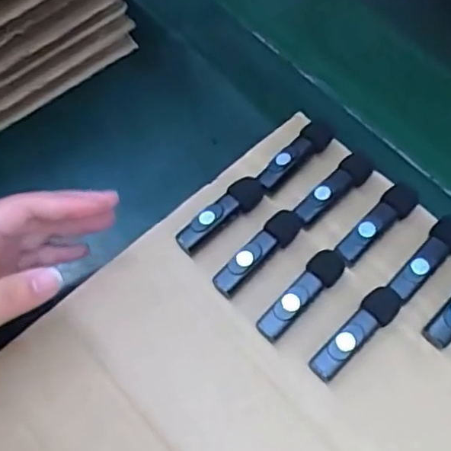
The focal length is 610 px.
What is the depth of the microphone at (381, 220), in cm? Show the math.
Edge pixels: (411, 188), (344, 260)
Real span parallel to the image plane ≈ 6.1 cm
Apparent span = √((411 − 344)² + (260 − 188)²) = 98 px
Distance = focal length × real span / apparent span = 610 × 6.1 / 98 = 38.0 cm
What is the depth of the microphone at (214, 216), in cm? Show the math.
Edge pixels: (178, 244), (260, 182)
Real span parallel to the image plane ≈ 6.5 cm
Apparent span = √((260 − 178)² + (244 − 182)²) = 103 px
Distance = focal length × real span / apparent span = 610 × 6.5 / 103 = 38.5 cm
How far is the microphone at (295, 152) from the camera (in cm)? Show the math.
Edge pixels: (263, 187), (327, 125)
Real span parallel to the image plane ≈ 5.9 cm
Apparent span = √((327 − 263)² + (187 − 125)²) = 89 px
Distance = focal length × real span / apparent span = 610 × 5.9 / 89 = 40.4 cm
